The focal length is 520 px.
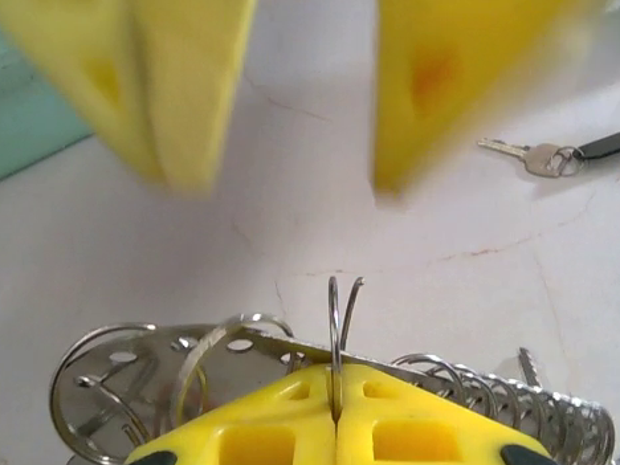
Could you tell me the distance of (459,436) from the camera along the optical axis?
0.069 metres

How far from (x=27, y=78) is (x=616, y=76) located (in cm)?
39.9

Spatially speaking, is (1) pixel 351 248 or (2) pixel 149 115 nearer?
(2) pixel 149 115

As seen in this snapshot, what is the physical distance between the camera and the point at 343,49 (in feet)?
1.333

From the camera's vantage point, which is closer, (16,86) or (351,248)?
(351,248)

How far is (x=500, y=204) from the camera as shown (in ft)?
0.923

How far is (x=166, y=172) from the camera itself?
6.5 centimetres

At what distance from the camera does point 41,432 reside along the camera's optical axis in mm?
270

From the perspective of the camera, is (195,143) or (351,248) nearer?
(195,143)

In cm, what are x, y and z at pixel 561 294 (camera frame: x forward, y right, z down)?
(24.2, 11.8, 2.9)

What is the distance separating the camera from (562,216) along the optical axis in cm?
26.7

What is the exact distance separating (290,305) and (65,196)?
20.6 cm

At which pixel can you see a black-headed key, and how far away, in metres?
(619,143), 0.279 metres

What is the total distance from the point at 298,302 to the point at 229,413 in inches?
7.89

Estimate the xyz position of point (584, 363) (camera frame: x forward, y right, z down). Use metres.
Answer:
(0.221, 0.118, 0.056)

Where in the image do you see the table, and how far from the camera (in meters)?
(436, 228), 0.282 meters

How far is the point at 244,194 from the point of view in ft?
1.104

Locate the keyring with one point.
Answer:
(333, 313)

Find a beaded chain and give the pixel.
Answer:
[542, 412]

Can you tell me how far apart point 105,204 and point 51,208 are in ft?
0.146

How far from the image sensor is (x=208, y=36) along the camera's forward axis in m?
0.070
